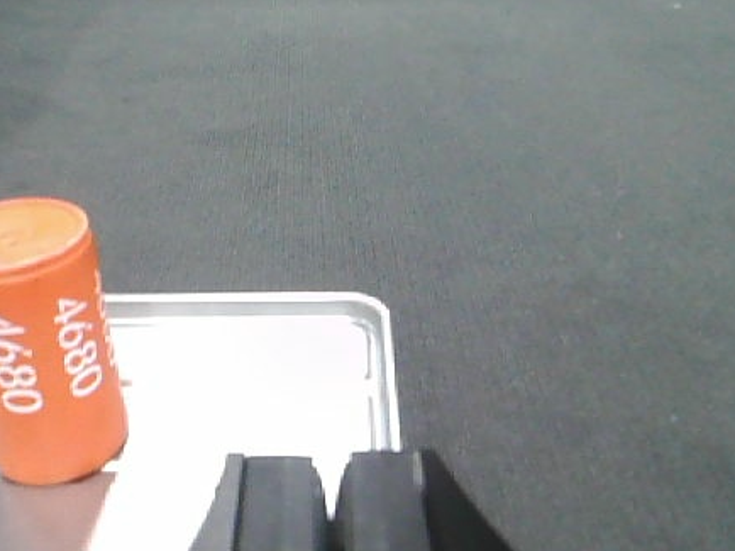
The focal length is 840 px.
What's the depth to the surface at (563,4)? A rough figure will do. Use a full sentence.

From where the picture was taken, the surface at (563,4) is about 775 mm away.

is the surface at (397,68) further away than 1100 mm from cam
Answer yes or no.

No.

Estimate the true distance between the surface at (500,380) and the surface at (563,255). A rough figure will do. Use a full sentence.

Taking depth into account, the surface at (500,380) and the surface at (563,255) are 103 mm apart.

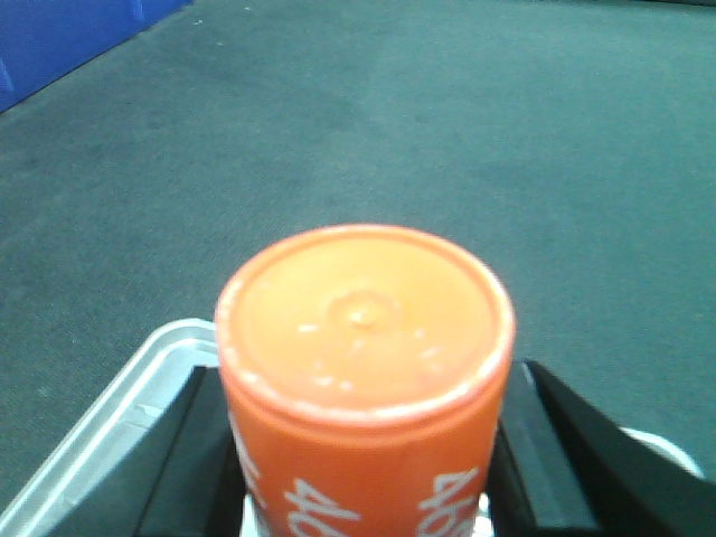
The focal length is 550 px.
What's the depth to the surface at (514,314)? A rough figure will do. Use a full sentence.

From where the picture was taken, the surface at (514,314) is about 288 mm away.

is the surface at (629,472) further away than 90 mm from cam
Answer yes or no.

No.

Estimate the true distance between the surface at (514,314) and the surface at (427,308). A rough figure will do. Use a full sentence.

Taking depth into account, the surface at (514,314) and the surface at (427,308) are 218 mm apart.

